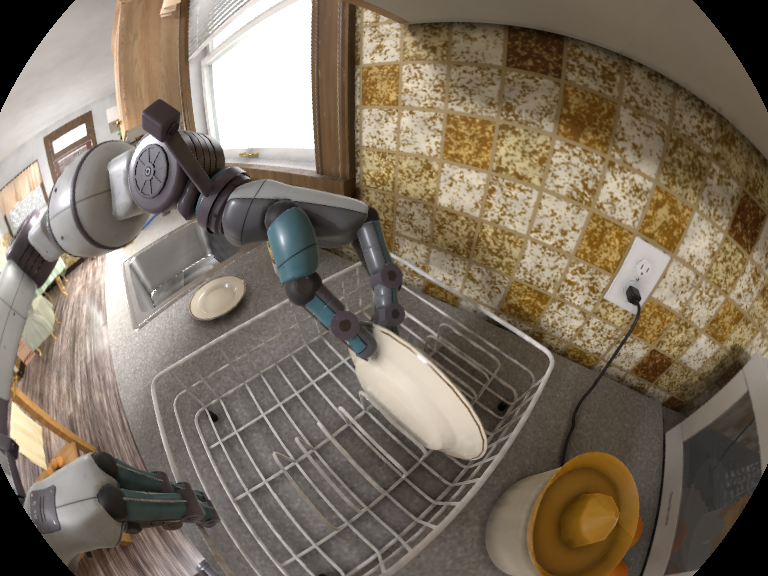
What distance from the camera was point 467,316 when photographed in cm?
48.7

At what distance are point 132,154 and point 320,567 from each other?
478 millimetres

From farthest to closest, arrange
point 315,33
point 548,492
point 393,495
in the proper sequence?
point 315,33 → point 393,495 → point 548,492

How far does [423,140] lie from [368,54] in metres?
0.196

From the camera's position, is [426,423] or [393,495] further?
[393,495]

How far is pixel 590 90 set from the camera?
0.578 feet

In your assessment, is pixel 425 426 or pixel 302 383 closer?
pixel 425 426

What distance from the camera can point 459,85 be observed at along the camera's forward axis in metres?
0.278

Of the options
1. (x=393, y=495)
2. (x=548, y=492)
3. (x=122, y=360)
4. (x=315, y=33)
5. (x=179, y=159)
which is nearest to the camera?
(x=179, y=159)

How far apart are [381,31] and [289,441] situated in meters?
0.655

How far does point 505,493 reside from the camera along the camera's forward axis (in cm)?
23.0

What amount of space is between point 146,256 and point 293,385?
36.01 inches

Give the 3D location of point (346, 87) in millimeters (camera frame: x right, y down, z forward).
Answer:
(-67, -358, 353)

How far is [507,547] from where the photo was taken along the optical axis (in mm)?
144

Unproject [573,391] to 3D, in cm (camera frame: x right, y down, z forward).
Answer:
(34.1, 18.6, 34.3)

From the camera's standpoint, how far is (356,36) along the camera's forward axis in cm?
29.3

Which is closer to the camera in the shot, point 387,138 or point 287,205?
point 287,205

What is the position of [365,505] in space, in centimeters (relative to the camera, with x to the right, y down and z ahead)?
(-2.1, 25.2, 21.9)

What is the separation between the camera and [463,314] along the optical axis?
492 mm

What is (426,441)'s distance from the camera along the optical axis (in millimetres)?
209

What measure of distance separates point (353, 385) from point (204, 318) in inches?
13.49

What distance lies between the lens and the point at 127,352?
35.6 centimetres

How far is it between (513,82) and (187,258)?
121.7 centimetres
